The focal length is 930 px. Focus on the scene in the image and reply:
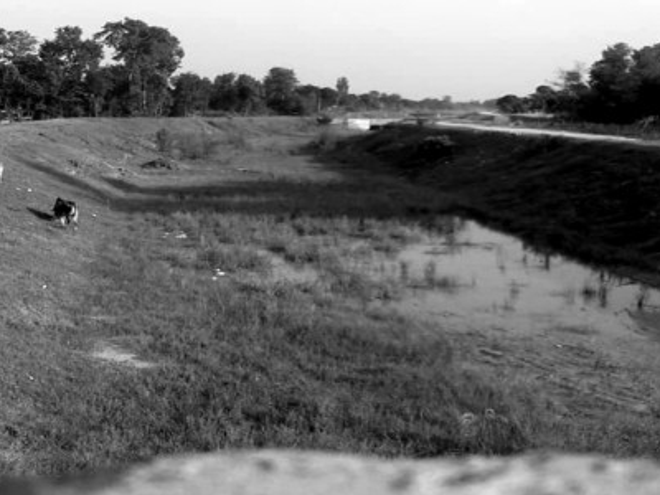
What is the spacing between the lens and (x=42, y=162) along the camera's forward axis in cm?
2900

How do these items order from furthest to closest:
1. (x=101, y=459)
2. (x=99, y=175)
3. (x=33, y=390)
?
(x=99, y=175), (x=33, y=390), (x=101, y=459)

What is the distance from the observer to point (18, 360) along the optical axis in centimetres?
923

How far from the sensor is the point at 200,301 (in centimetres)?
1363

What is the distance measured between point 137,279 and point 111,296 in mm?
1567

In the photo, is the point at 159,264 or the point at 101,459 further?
the point at 159,264

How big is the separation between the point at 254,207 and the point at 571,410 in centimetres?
1936

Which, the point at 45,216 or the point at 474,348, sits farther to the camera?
the point at 45,216

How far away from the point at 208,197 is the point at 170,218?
20.5ft

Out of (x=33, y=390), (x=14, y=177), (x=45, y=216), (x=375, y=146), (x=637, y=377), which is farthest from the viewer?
(x=375, y=146)

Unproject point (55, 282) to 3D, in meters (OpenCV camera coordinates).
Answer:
(-4.04, 0.52, 13.50)

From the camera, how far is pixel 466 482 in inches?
76.1

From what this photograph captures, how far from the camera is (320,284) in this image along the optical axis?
16328mm

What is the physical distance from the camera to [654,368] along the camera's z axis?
12.0 metres

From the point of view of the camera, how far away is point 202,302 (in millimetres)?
13527

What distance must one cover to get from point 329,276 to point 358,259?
9.52 ft

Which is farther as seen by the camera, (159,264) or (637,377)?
(159,264)

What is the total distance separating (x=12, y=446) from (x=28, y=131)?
32.0m

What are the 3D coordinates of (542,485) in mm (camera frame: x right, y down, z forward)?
(433, 489, 1918)

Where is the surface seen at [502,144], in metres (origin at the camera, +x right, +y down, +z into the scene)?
(8.21, -4.92, 44.98)

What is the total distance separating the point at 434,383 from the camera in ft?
32.7

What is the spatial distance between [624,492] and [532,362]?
10.4 meters

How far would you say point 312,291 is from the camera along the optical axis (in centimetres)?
1535
